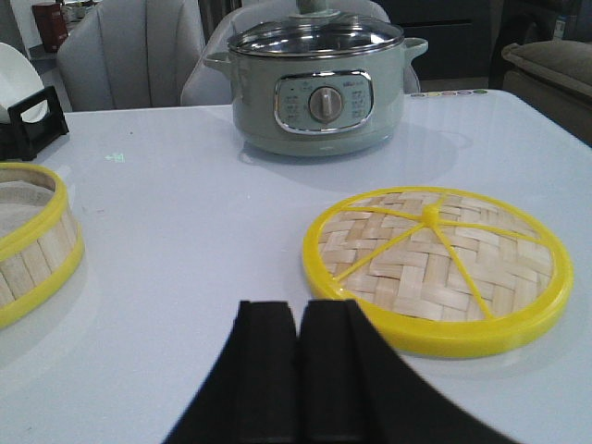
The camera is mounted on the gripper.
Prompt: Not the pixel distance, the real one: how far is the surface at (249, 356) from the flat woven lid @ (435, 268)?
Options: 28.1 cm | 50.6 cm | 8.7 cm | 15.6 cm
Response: 28.1 cm

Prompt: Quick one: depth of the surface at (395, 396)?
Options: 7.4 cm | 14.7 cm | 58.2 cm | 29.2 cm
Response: 7.4 cm

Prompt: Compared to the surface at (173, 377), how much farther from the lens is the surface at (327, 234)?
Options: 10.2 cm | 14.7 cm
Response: 10.2 cm

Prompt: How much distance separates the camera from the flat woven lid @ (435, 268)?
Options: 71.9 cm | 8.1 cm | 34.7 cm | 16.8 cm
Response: 34.7 cm

